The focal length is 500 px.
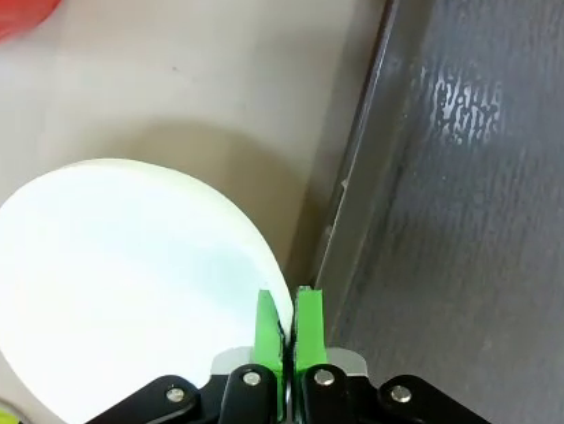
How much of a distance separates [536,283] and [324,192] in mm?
96

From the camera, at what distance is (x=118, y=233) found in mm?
156

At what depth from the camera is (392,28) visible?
0.502ft

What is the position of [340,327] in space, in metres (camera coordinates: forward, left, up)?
(0.196, -0.024, -0.047)

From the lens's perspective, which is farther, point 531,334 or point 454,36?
point 531,334

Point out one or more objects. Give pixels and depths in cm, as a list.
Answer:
- small white bowl (114, 298): 17.0 cm

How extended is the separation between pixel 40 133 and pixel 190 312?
9.0cm

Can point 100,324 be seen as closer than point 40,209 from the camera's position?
No

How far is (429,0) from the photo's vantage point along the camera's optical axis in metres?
0.148

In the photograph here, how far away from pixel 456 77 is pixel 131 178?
0.110 metres

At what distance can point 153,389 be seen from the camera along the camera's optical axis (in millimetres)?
98

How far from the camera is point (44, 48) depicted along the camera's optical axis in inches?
6.43

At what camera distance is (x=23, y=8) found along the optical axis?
0.129 m

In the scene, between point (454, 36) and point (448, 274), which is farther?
point (448, 274)

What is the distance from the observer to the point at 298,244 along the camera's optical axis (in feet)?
0.608

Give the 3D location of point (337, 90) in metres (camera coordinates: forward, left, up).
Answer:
(0.163, -0.019, 0.041)

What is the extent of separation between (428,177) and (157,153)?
0.098m

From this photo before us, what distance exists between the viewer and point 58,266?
0.162 meters
